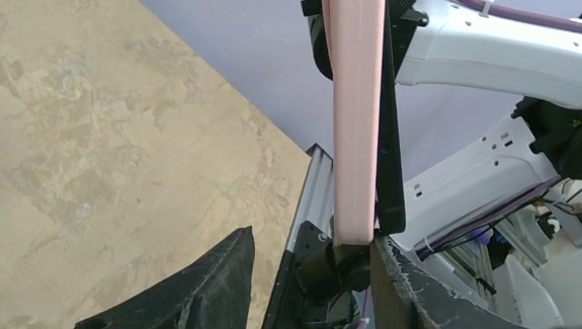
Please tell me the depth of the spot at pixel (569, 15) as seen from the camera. 60.6cm
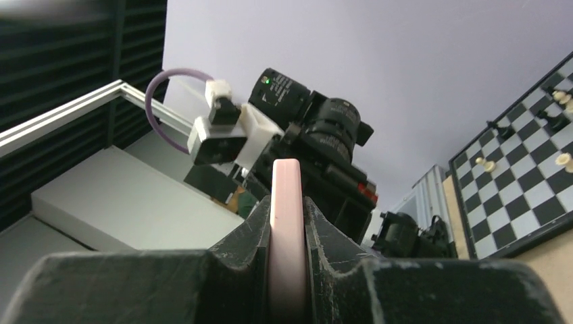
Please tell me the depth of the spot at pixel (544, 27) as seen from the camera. 53.9cm
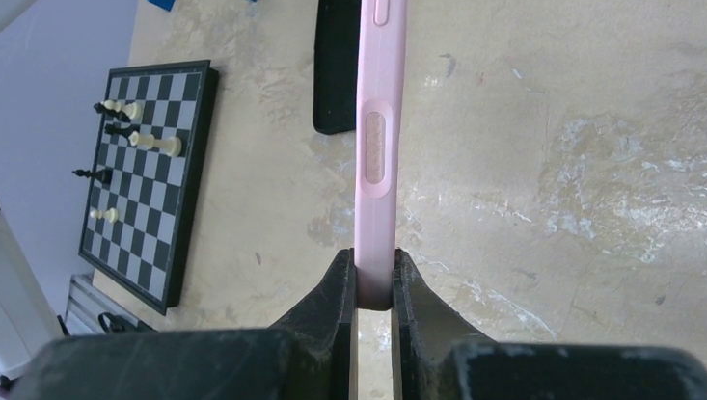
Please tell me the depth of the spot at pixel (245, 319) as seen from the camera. 45.0cm
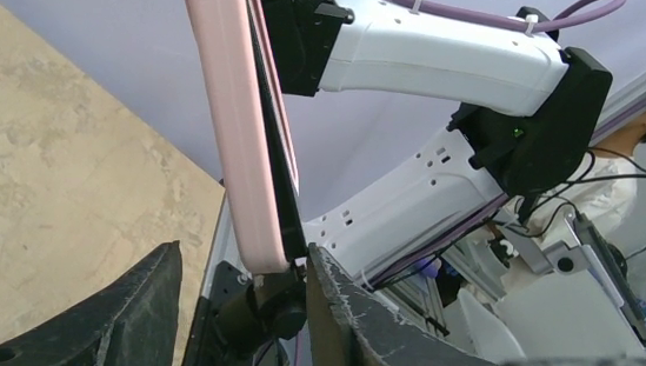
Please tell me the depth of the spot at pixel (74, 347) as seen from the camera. 7.3cm
